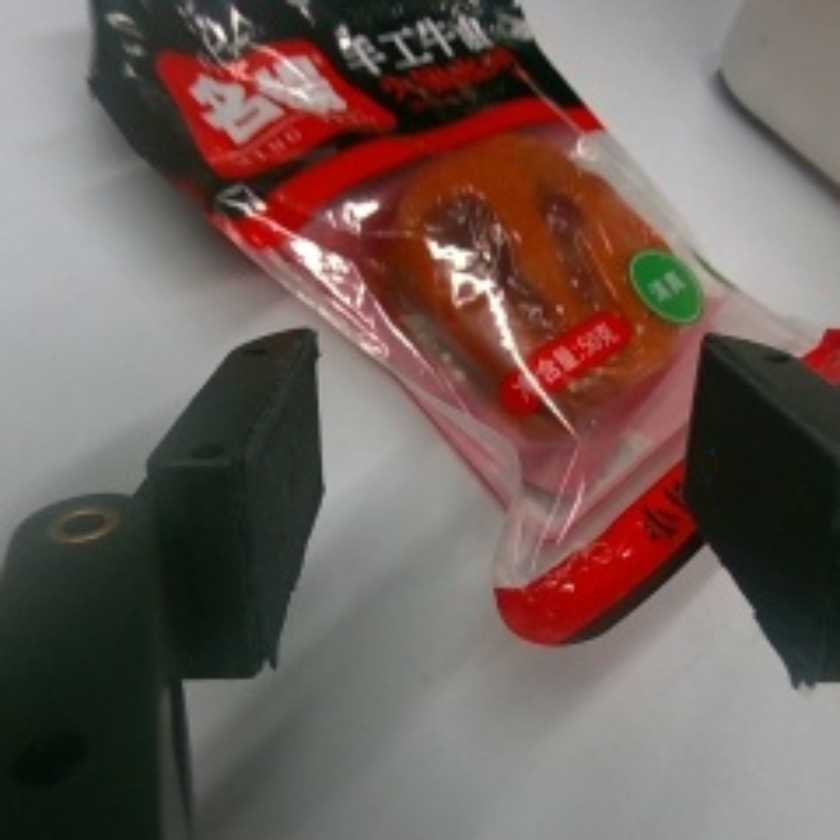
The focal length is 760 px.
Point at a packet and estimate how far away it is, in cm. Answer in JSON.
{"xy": [372, 131], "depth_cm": 15.0}
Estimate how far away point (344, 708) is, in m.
0.109
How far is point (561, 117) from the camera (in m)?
0.176
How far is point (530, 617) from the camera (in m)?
0.106
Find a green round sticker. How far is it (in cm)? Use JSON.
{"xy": [663, 278], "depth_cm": 14.7}
